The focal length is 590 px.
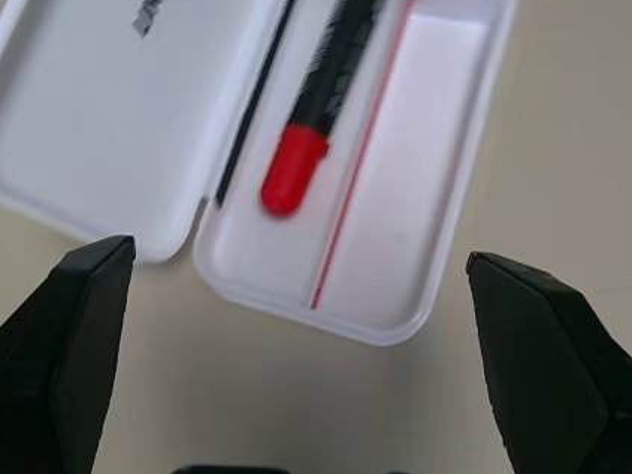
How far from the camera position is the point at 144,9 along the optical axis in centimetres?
19.0

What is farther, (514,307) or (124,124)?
(124,124)

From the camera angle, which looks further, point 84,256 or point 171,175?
point 171,175

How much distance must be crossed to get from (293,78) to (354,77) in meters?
0.024

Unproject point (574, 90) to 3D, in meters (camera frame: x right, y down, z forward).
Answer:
(0.092, -0.052, 0.219)

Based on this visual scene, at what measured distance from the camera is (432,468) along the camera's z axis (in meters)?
0.186

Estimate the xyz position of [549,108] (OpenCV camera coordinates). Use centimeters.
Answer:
(8.3, -4.6, 21.9)

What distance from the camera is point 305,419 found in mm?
195

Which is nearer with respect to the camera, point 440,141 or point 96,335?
point 96,335

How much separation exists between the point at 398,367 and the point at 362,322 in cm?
1.9

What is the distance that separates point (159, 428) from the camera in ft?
0.651

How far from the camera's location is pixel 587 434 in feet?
0.274

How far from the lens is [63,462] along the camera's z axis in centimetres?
8.0

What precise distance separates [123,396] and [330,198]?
0.336ft

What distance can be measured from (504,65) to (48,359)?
0.199 metres

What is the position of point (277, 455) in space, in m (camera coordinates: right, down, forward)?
(-0.013, 0.072, 0.192)

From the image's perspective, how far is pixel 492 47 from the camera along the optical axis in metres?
0.224

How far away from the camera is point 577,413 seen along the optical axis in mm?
86

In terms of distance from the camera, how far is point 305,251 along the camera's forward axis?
0.685 ft

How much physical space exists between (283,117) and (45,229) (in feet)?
0.340

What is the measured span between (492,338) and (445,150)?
4.43 inches
